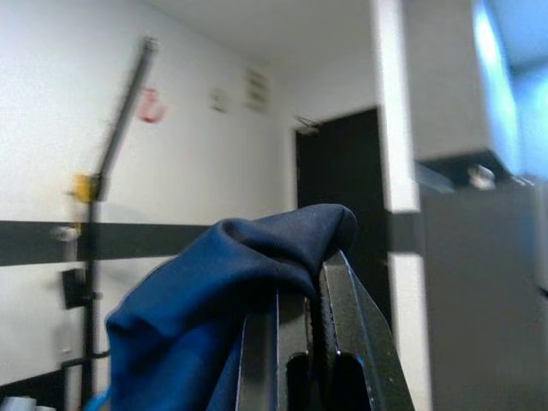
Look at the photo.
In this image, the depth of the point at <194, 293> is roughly 81mm.
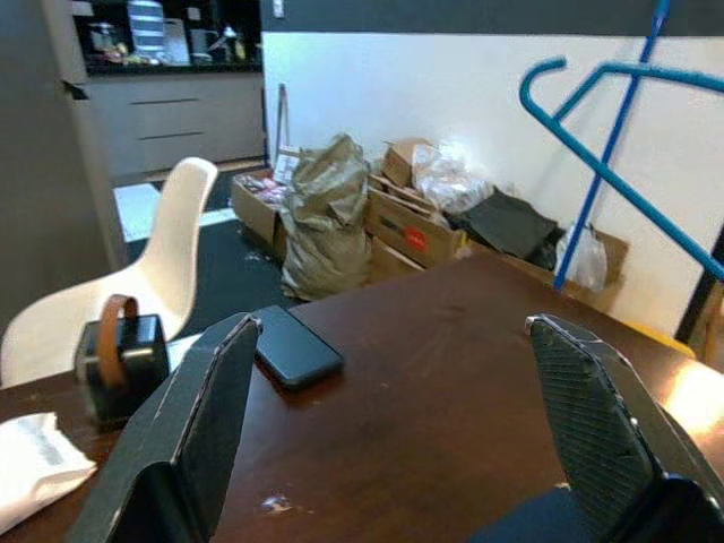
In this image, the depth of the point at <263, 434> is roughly 389mm.
